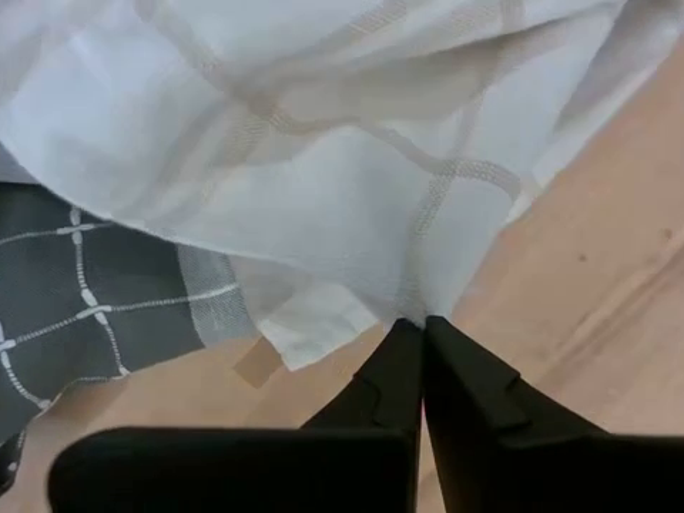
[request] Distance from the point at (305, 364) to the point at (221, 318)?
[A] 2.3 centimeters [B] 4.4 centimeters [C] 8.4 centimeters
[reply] B
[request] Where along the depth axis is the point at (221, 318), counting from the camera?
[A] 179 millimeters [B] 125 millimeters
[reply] A
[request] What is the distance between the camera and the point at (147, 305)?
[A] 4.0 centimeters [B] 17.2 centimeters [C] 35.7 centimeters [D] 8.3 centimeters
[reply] B
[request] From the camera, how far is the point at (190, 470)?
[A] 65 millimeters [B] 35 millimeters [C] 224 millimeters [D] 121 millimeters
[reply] B
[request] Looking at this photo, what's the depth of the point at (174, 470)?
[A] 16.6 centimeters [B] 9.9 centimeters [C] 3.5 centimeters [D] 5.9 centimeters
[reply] C
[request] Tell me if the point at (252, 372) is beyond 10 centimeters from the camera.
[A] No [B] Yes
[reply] B
